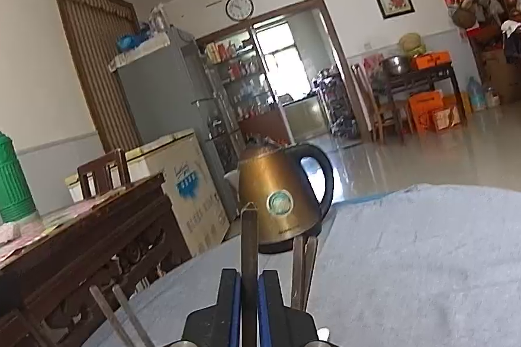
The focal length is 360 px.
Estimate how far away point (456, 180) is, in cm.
224.1
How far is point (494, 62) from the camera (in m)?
3.70
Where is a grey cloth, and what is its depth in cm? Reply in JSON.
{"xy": [496, 288], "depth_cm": 35.2}
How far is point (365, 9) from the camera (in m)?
4.18
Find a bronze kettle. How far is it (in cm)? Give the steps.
Pixel: (272, 179)
Edges: (284, 148), (289, 249)
Size in the image = √((289 - 284)² + (249 - 148)²) = 101 px
Real size ≈ 20.0 cm
Depth = focal length × real size / size in the image = 360 × 20.0 / 101 = 71.3 cm
